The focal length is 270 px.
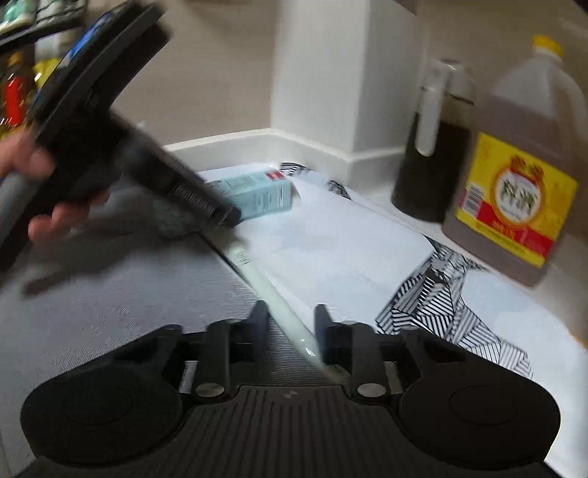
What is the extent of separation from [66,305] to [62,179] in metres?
0.090

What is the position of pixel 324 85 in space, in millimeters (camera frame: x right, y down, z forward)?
(36, -191, 285)

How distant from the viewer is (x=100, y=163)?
123mm

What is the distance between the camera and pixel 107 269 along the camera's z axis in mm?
182

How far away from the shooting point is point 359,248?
0.216 meters

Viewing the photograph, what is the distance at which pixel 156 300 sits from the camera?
16.5 cm

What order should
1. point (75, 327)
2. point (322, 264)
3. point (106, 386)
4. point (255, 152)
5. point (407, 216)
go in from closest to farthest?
point (106, 386) < point (75, 327) < point (322, 264) < point (407, 216) < point (255, 152)

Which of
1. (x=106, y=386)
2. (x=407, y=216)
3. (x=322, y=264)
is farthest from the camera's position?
(x=407, y=216)

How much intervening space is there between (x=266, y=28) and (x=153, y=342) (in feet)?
1.264

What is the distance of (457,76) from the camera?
0.212m

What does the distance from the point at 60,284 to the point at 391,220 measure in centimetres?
29.1

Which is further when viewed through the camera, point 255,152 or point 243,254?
point 255,152

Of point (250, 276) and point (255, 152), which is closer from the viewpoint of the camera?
point (250, 276)

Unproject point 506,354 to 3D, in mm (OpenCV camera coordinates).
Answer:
(135, 68, 126)

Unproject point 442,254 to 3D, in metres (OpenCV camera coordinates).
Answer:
(0.120, 0.006, 0.200)

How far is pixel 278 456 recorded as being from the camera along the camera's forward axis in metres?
0.039

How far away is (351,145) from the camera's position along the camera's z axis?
0.965 ft

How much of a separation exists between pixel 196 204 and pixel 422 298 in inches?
6.34

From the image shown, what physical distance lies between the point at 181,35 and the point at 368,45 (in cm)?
21.0

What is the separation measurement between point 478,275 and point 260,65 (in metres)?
0.354

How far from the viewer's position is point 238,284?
0.606ft

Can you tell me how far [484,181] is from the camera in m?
0.215
